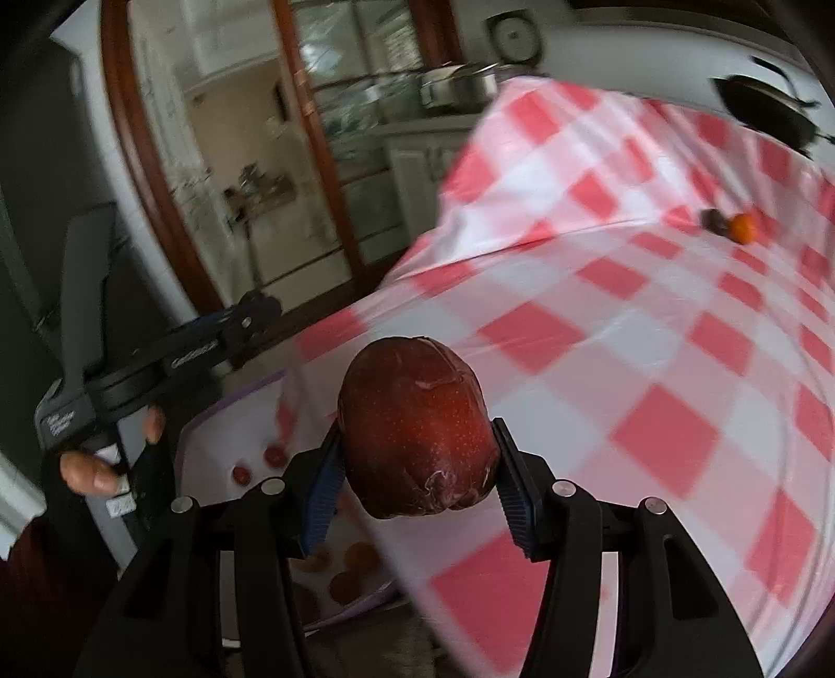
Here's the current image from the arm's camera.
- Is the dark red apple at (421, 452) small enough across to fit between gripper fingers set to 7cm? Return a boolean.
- true
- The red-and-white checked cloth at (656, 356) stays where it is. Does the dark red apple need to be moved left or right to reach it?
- right
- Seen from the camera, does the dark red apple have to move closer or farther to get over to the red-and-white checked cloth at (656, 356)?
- farther
